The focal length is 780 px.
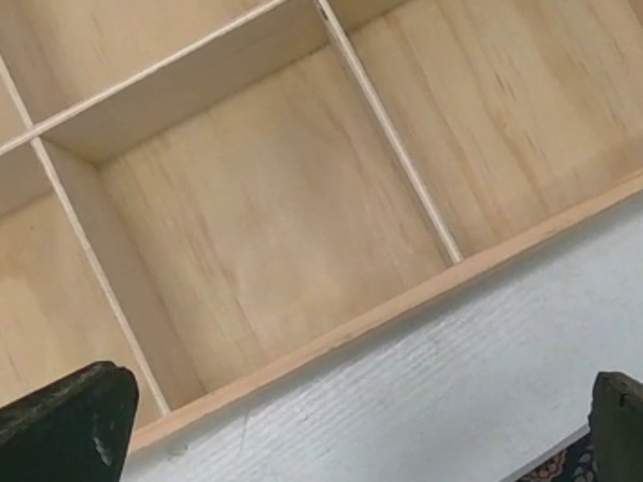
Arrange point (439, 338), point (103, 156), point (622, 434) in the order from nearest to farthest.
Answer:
point (622, 434)
point (439, 338)
point (103, 156)

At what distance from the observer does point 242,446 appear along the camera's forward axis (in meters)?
0.30

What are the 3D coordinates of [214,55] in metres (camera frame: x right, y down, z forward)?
(-0.037, -0.064, 0.281)

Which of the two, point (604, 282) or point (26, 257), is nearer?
point (604, 282)

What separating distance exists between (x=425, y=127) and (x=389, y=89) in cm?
2.1

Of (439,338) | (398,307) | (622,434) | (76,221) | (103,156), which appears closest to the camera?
(622,434)

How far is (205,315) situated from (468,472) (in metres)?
0.12

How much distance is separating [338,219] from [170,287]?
0.233 feet

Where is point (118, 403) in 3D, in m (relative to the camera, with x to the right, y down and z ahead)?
(-0.037, 0.030, 0.145)

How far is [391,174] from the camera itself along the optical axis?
0.994ft

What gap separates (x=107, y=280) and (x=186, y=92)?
7.8cm

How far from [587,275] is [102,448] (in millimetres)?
208

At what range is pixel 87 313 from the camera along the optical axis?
0.32 metres

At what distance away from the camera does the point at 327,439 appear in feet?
0.97

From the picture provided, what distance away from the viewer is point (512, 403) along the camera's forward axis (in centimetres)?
28.7

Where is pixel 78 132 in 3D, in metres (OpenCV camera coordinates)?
(-0.086, -0.038, 0.288)

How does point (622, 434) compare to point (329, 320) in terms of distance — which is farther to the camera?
point (329, 320)

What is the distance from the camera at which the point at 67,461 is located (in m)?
0.12

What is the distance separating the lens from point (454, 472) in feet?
0.94

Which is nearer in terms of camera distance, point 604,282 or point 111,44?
point 604,282

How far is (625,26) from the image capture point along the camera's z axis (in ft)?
0.97

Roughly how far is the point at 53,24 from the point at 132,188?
0.253 feet

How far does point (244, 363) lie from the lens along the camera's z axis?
302mm
